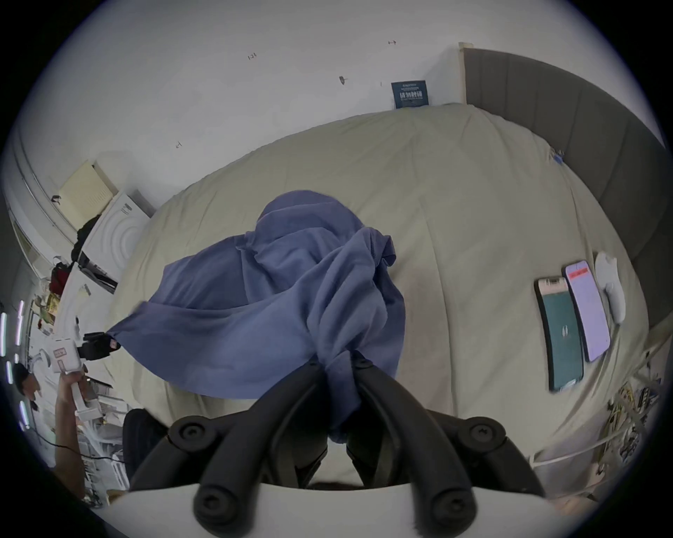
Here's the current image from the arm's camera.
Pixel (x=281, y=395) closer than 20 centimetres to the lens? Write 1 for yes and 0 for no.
1
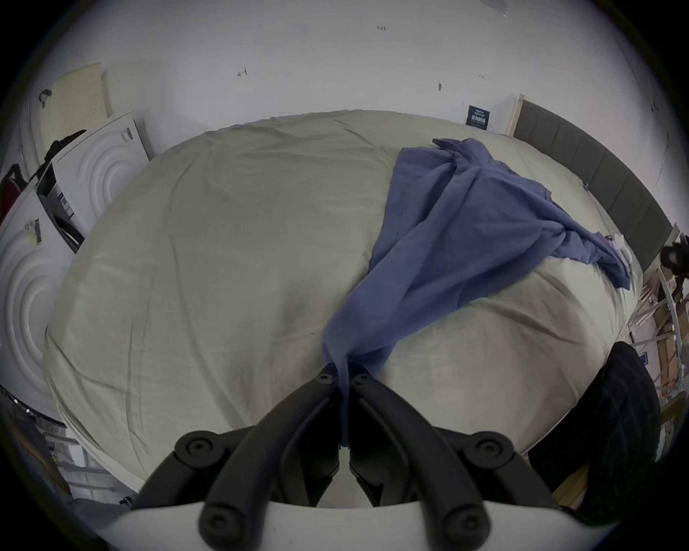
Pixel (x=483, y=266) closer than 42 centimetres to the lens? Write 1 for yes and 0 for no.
1
